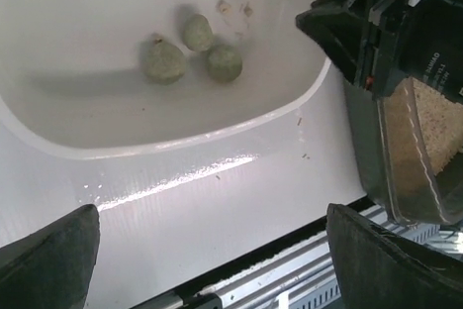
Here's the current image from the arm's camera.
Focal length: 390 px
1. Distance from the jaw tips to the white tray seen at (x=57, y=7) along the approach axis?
about 189 millimeters
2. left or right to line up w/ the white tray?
left
